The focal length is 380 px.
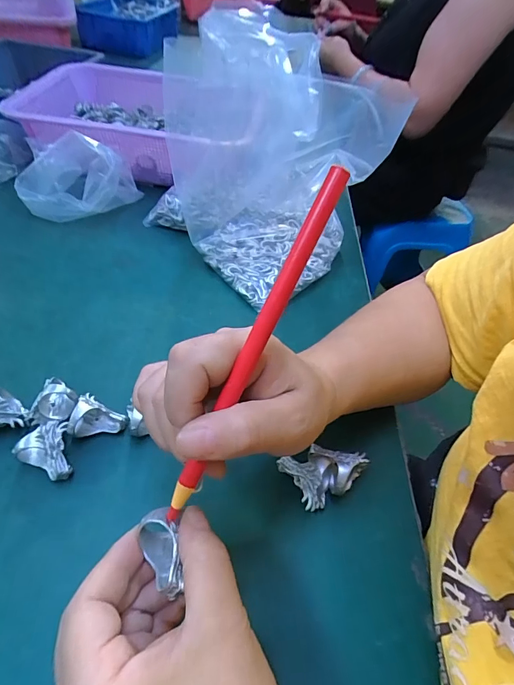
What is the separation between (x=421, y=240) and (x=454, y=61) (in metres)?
0.427

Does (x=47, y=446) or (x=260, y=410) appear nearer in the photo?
(x=260, y=410)

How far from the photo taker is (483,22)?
619 mm

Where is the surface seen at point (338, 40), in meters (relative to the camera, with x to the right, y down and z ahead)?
(0.149, -0.555, 0.704)

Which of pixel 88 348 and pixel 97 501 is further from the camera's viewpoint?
pixel 88 348

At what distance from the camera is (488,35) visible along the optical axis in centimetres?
62.5

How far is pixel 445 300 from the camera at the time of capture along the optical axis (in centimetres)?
29.1

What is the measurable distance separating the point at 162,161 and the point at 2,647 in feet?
1.582

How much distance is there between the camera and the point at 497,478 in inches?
7.55

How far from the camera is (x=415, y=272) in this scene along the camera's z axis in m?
1.280

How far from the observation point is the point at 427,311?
11.54 inches

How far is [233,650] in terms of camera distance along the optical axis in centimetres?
14.3

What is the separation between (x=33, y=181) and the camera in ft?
1.440

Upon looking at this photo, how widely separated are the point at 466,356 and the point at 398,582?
6.22 inches

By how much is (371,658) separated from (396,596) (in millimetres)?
37

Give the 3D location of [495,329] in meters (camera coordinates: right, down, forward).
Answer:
(0.157, -0.009, 0.251)

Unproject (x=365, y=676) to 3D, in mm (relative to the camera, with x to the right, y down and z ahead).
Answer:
(58, 176, 203)

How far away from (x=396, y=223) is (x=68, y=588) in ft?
3.183

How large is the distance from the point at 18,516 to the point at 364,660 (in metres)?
0.221

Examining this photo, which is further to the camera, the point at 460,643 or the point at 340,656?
the point at 340,656

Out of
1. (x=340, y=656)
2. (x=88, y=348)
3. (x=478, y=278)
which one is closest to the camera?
(x=340, y=656)

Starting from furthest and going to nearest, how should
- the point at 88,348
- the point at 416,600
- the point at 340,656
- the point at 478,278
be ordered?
the point at 88,348, the point at 478,278, the point at 416,600, the point at 340,656

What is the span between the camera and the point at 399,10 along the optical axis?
27.12 inches
